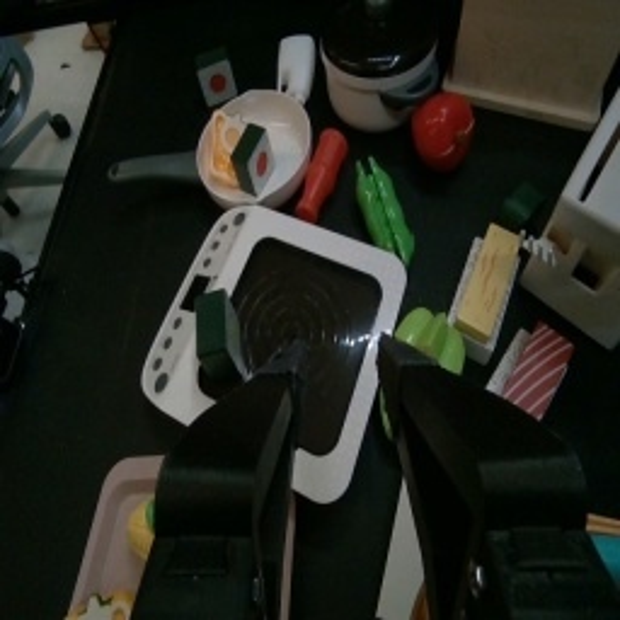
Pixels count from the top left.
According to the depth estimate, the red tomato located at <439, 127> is 32.5 cm from the camera.
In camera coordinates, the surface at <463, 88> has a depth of 37.6 cm.
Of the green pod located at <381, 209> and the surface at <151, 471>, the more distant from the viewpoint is the green pod located at <381, 209>.
